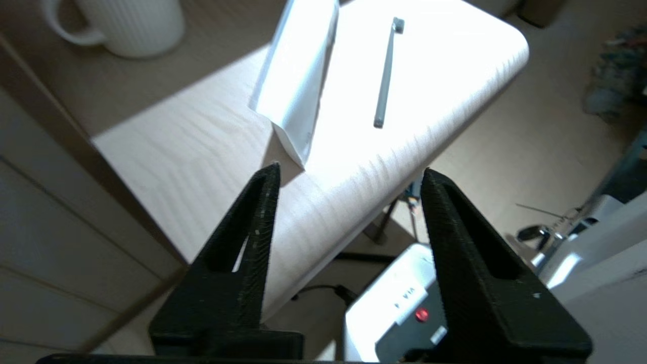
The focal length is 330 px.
more distant: point (491, 86) or point (97, 194): point (97, 194)
depth reading for point (115, 96): 319 mm
range delta point (352, 70) minus point (248, 141): 52 mm
larger camera distance point (168, 34) or point (202, 152): point (168, 34)
